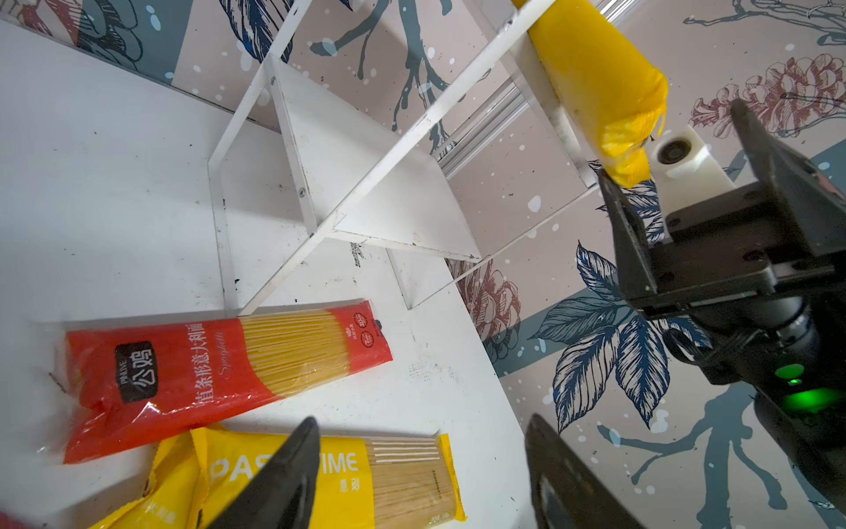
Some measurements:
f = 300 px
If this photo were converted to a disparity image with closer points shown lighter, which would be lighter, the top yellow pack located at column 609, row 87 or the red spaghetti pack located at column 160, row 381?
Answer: The top yellow pack.
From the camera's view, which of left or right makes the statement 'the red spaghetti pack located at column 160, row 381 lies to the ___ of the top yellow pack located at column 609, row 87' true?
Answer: Left.
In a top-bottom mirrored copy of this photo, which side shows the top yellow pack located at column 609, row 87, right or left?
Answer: Right.
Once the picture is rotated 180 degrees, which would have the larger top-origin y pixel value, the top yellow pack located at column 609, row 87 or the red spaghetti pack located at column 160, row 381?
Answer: The top yellow pack.
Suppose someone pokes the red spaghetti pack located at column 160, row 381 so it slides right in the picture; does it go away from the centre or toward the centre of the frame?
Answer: Toward the centre.
